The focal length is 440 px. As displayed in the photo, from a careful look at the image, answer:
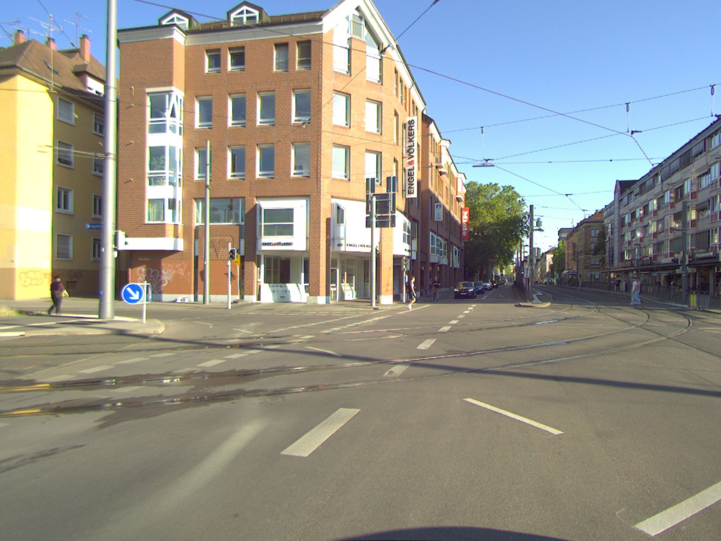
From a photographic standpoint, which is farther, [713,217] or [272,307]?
[713,217]

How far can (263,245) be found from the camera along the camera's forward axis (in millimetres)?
28057

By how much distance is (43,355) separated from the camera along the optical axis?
8.96 metres

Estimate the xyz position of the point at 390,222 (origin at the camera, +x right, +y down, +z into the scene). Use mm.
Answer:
(1805, -2711, 26268)

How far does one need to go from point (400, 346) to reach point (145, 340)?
19.9ft

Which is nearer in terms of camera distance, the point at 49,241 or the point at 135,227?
the point at 135,227

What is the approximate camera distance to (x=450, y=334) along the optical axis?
11407 millimetres

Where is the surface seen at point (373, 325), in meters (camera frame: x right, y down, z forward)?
(0.42, 1.66, 13.87)

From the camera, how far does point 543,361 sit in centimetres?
817

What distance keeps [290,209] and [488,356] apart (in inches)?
823

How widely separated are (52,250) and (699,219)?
59.3 m

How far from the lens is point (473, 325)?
13.9 m

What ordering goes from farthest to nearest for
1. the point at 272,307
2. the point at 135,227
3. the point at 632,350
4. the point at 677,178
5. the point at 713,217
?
the point at 677,178
the point at 713,217
the point at 135,227
the point at 272,307
the point at 632,350

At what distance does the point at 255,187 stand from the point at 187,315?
12.8 meters

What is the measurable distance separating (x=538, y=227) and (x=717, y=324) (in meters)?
17.2

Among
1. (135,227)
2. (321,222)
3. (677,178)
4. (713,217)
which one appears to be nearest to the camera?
(321,222)

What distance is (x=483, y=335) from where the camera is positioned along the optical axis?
37.5ft

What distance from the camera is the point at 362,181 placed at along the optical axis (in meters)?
29.2

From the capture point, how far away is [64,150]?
3504cm

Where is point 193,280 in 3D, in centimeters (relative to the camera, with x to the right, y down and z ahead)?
(-1098, 64, 3015)

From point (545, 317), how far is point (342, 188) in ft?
52.0

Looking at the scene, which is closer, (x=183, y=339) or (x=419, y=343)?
(x=419, y=343)

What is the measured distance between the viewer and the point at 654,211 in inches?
2322
